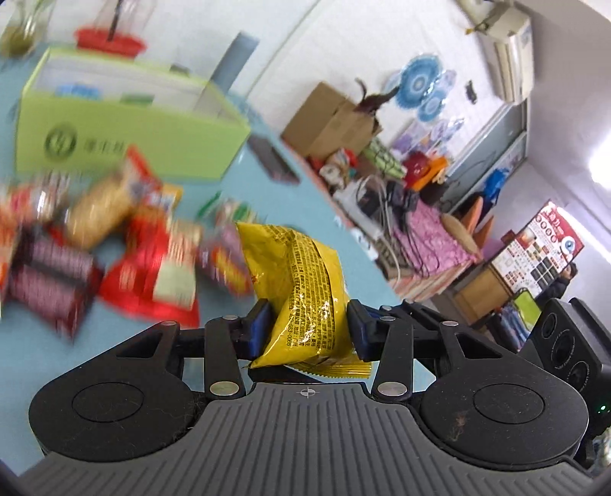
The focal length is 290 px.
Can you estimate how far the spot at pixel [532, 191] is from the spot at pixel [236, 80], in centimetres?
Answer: 352.1 cm
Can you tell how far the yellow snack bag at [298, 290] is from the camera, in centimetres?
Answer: 12.8 cm
